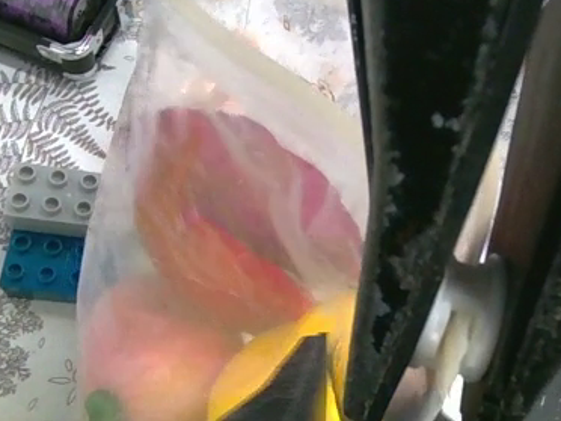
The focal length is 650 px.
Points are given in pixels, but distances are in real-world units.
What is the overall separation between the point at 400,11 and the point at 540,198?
24 millimetres

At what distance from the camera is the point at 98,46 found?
1.369 ft

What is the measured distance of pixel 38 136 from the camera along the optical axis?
1.361 feet

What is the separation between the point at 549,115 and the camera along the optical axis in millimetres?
61

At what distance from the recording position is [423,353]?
72mm

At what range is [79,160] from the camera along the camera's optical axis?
1.347 feet

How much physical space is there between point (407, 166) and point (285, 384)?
0.063 metres

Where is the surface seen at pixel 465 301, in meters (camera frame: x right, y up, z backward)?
(0.020, -0.010, -0.069)

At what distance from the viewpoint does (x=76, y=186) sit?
360 millimetres

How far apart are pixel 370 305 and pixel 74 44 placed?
375 mm

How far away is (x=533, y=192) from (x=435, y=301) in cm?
1.5

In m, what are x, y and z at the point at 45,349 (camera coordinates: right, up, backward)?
(-0.126, -0.076, -0.359)

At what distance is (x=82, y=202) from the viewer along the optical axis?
354 mm

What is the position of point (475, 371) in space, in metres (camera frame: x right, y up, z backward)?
(0.023, -0.019, -0.072)

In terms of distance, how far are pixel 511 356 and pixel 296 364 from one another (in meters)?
0.058

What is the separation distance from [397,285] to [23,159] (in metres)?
0.381

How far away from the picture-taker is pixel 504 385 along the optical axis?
70mm

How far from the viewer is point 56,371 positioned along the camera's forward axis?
1.163ft
